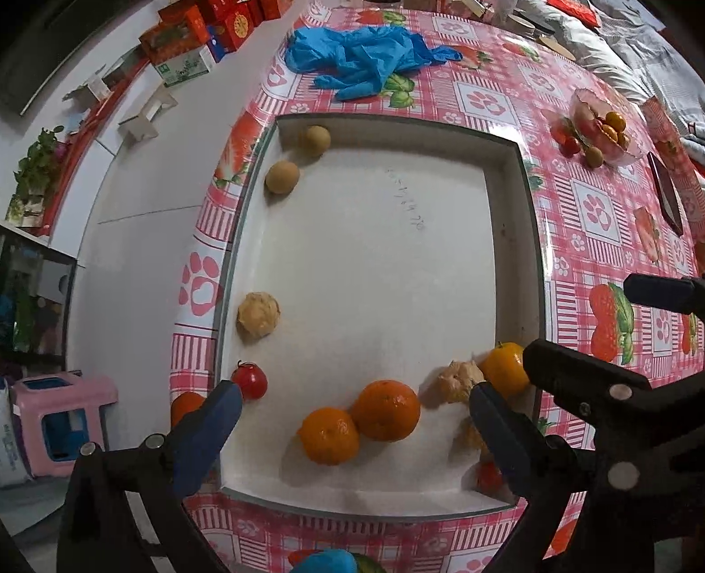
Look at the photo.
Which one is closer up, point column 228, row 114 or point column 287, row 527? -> Point column 287, row 527.
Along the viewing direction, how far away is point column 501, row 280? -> 0.192 meters.
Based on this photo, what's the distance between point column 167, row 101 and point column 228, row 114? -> 0.520 meters.
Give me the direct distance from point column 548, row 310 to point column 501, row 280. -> 0.054 meters.
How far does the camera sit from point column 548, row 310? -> 0.188 meters.
